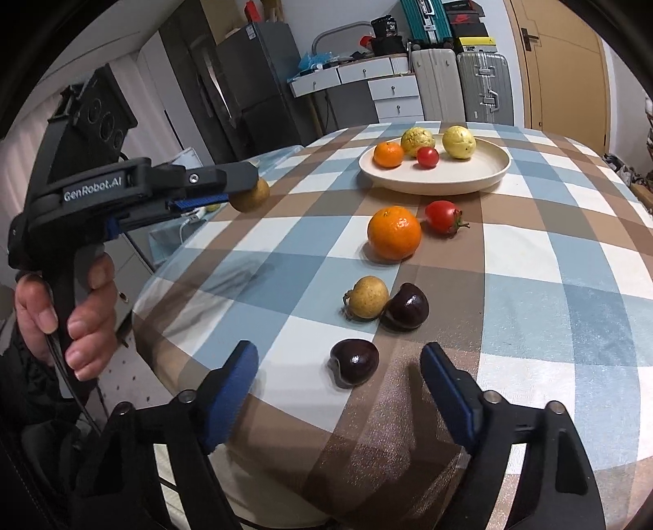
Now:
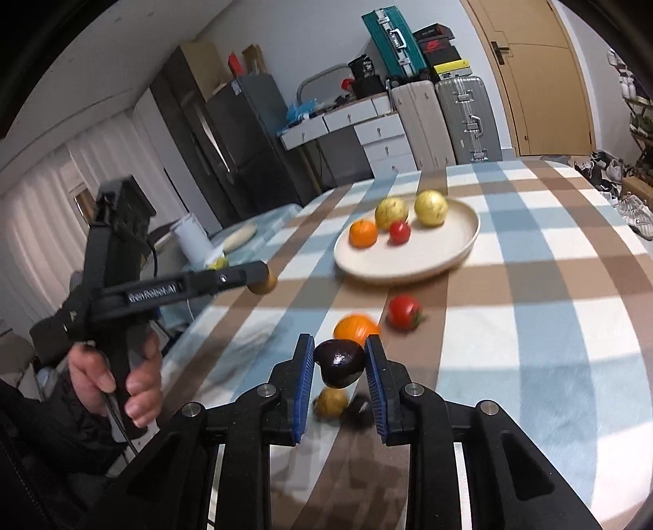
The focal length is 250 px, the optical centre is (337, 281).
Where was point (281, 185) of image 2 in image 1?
[285, 132]
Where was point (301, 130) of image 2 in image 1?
[312, 79]
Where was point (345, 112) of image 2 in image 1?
[361, 67]
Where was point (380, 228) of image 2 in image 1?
[406, 153]
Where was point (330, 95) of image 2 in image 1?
[347, 49]
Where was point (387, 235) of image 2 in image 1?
[413, 160]
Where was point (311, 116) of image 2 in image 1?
[325, 67]
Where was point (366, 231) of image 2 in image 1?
[393, 152]
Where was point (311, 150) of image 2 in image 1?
[319, 101]
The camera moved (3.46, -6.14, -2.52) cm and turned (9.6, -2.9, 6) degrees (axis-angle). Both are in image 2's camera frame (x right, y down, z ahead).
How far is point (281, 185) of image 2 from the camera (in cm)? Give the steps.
Match in image 1: (285, 132)
Lens distortion: too large to triangulate
Depth by eye ≈ 227.6 cm
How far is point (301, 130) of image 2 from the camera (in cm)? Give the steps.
Match in image 1: (312, 79)
Lens distortion: too large to triangulate
Depth by eye ≈ 181.1 cm
